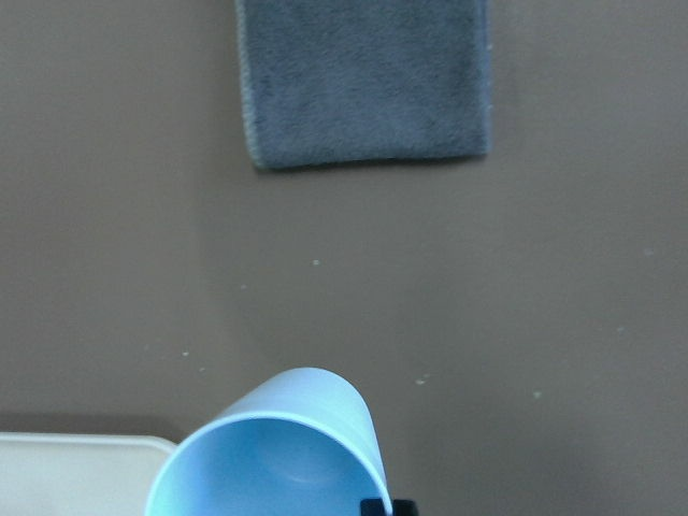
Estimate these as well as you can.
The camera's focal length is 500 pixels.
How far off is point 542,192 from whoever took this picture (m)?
0.246
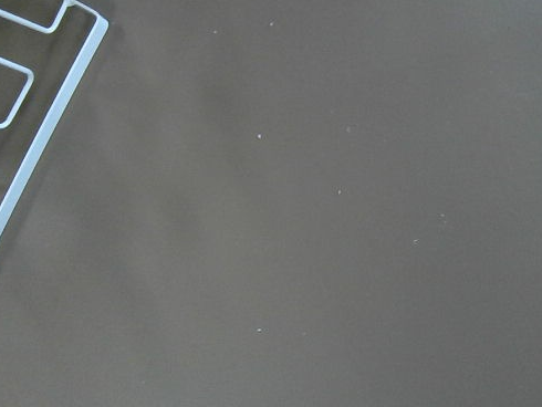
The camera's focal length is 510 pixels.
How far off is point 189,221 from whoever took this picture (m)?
0.354
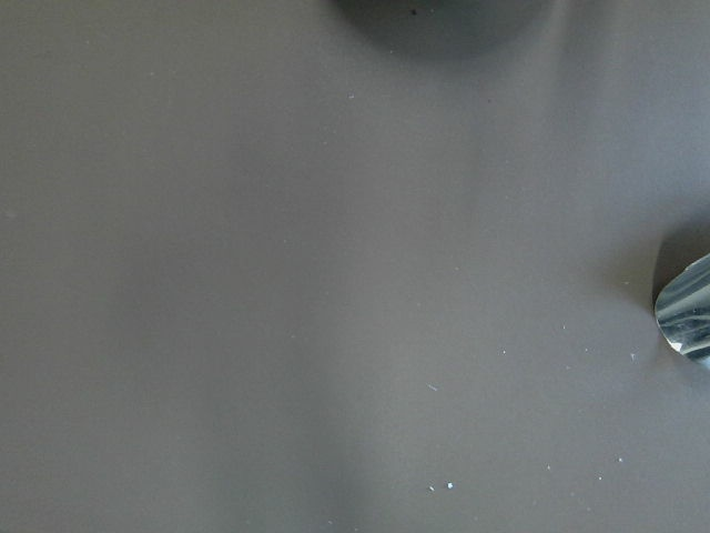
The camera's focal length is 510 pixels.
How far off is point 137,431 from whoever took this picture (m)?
0.303
